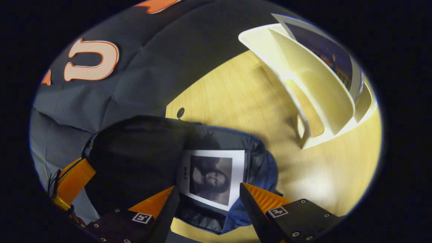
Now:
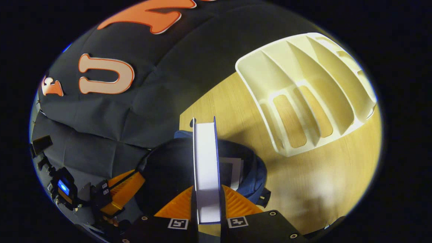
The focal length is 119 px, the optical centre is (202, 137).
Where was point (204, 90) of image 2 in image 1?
[196, 76]
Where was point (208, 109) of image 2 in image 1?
[199, 97]
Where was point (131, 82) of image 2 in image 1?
[114, 66]
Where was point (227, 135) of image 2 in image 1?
[223, 126]
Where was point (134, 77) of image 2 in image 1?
[118, 60]
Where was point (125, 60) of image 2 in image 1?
[113, 41]
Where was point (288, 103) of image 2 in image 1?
[297, 88]
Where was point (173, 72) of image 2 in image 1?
[162, 53]
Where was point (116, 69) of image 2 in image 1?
[101, 51]
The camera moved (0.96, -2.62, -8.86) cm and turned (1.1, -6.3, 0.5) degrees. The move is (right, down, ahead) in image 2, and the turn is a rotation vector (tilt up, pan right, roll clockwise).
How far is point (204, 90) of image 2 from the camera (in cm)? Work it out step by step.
Match in image 1: (196, 76)
Lens distortion: too large to triangulate
Depth: about 55.6 cm
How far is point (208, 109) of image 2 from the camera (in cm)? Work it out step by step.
Match in image 1: (199, 97)
Lens distortion: too large to triangulate
Depth: about 55.5 cm
